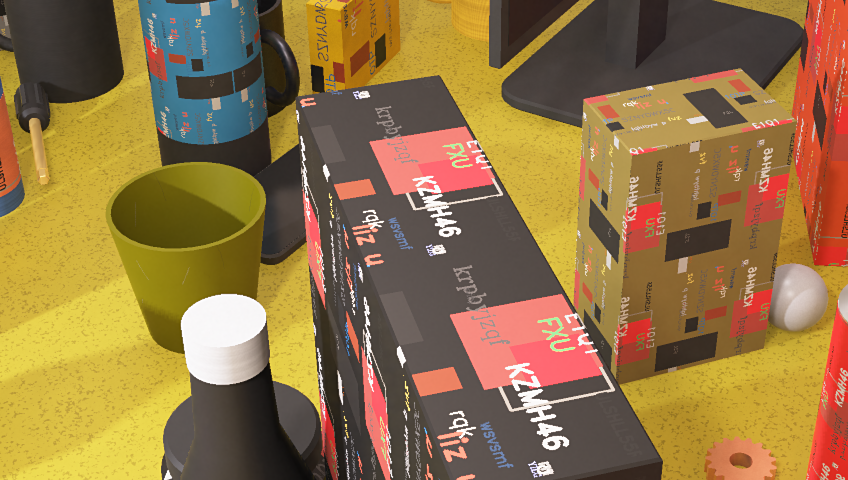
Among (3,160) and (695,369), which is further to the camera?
(3,160)

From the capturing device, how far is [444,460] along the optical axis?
37.3 cm

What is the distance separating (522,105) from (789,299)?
301 mm

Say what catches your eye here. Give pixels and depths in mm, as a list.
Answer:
- ball (797, 298): 853 mm
- box (680, 221): 788 mm

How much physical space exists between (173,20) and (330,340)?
448 mm

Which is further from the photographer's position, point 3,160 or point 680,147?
point 3,160

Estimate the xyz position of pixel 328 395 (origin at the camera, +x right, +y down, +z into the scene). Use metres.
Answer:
(-0.037, 0.060, 0.573)

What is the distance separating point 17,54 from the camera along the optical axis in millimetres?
1107

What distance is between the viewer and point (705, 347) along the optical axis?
84.8 centimetres

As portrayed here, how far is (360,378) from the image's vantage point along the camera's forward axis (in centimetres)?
48.5

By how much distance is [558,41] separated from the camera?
115.7 centimetres

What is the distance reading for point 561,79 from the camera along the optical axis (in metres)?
1.108

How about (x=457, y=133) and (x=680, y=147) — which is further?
(x=680, y=147)

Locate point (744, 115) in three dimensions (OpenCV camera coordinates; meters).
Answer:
(0.168, -0.065, 0.780)

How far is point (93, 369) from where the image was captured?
2.832 ft

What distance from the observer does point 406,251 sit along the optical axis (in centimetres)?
44.5

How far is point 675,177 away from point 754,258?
0.085 metres

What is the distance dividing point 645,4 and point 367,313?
70.1cm
